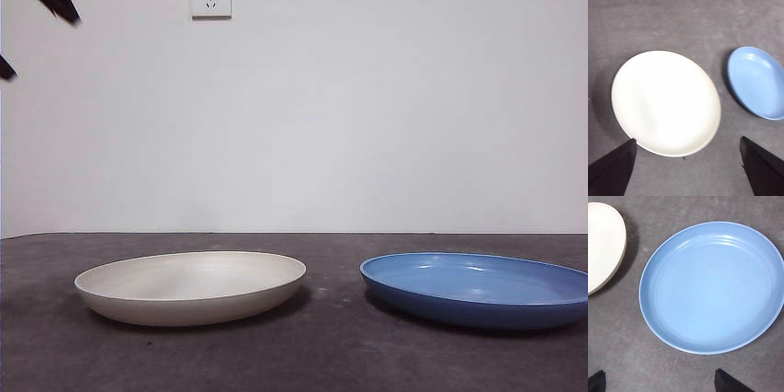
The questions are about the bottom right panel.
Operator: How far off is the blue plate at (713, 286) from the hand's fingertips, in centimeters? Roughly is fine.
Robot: roughly 25 cm
